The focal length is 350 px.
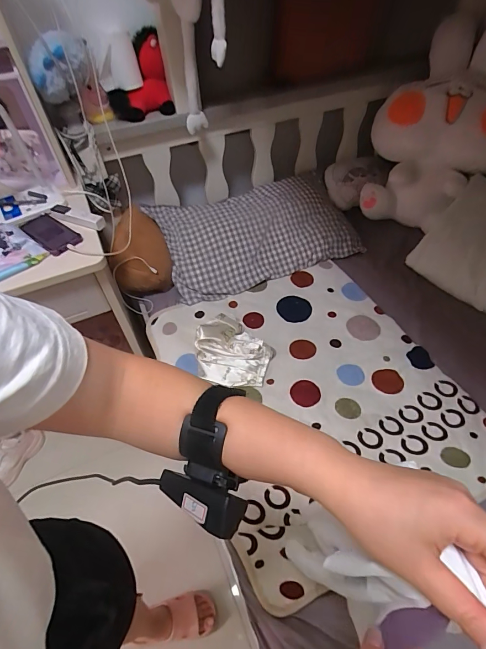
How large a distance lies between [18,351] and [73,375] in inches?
1.52

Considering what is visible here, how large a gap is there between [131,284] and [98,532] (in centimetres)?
74.4

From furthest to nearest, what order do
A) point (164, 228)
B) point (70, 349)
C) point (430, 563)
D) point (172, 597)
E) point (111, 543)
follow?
1. point (164, 228)
2. point (172, 597)
3. point (111, 543)
4. point (70, 349)
5. point (430, 563)

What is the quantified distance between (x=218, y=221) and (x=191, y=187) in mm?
227

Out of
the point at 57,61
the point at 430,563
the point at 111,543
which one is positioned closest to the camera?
the point at 430,563

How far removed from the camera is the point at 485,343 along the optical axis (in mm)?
1035

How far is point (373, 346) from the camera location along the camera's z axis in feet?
3.43

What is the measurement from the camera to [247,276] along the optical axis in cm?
119.8

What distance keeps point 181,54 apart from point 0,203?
2.067 feet

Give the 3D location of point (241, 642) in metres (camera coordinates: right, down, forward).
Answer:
(-0.004, 0.855, 0.947)

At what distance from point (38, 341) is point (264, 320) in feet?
3.03

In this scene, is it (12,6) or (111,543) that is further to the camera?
(12,6)

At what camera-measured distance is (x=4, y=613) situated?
0.18m

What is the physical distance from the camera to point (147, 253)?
3.641 ft

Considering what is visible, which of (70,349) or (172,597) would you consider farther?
(172,597)

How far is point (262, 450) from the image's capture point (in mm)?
249

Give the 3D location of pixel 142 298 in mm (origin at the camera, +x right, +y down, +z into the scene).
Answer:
(-350, -89, 1223)

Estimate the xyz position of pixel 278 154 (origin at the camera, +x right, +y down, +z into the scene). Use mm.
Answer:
(140, -666, 1379)

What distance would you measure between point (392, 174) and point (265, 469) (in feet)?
4.53

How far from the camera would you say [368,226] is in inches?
52.91

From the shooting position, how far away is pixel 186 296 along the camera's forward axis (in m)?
1.18

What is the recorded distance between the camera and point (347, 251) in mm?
1297

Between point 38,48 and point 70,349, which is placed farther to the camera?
point 38,48
